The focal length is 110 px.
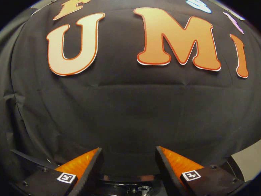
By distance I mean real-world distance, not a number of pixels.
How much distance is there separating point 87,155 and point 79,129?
40.1 cm

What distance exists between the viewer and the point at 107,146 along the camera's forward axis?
0.469 meters

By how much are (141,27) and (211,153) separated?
0.807 m

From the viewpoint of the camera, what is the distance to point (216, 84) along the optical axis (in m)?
0.341

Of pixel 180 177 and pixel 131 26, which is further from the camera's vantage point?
pixel 131 26

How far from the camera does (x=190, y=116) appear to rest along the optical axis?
390 mm

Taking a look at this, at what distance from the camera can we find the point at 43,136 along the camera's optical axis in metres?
0.462

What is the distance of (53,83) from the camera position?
40.3cm

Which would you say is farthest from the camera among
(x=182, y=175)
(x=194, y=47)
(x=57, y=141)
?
(x=57, y=141)

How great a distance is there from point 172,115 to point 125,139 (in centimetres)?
23.4

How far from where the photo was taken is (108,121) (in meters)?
0.426

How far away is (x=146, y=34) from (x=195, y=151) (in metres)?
0.652

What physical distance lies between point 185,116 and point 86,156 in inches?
15.50

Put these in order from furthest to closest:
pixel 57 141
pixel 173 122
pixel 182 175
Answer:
1. pixel 57 141
2. pixel 173 122
3. pixel 182 175

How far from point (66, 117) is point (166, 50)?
52.5cm

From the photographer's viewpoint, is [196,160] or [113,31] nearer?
[113,31]

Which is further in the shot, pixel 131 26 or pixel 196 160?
pixel 196 160

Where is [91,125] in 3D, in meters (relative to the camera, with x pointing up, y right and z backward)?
(-0.138, -0.175, -0.443)

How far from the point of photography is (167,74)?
35.3 cm

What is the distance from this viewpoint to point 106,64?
0.360 meters

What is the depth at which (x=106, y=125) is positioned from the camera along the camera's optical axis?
43.3 cm

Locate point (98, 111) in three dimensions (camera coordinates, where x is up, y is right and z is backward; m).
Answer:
(-0.062, -0.126, -0.417)

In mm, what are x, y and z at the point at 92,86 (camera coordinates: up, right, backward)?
(51, -142, -389)
